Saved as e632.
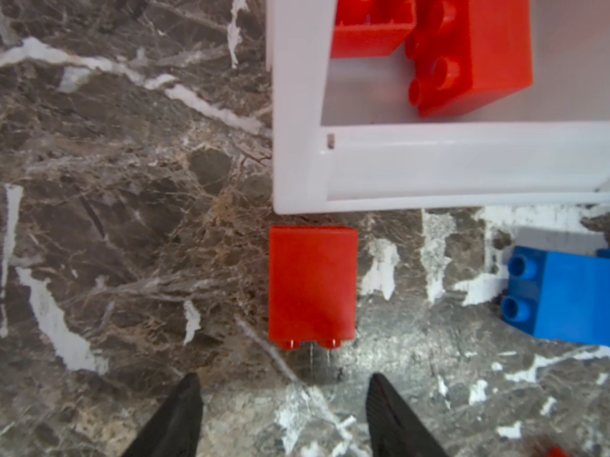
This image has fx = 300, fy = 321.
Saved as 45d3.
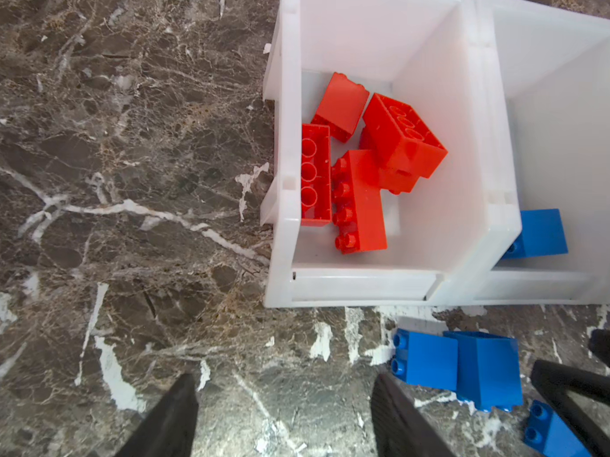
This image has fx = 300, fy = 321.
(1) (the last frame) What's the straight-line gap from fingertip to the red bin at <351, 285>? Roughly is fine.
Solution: About 94 mm
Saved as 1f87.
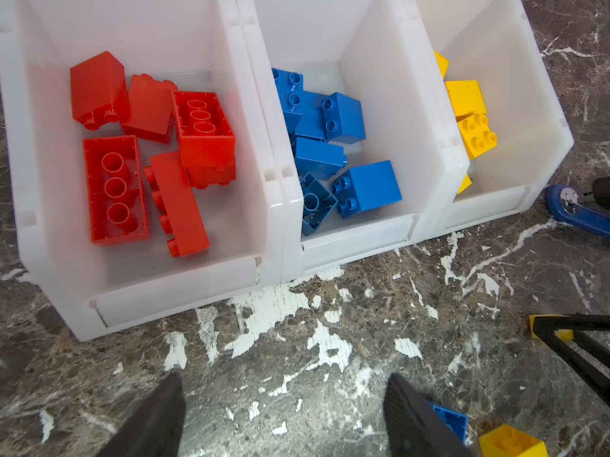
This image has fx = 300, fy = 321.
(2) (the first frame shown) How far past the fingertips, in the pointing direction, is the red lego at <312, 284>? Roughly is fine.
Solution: About 25 mm
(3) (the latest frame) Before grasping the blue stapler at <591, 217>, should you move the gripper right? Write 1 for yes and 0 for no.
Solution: 1
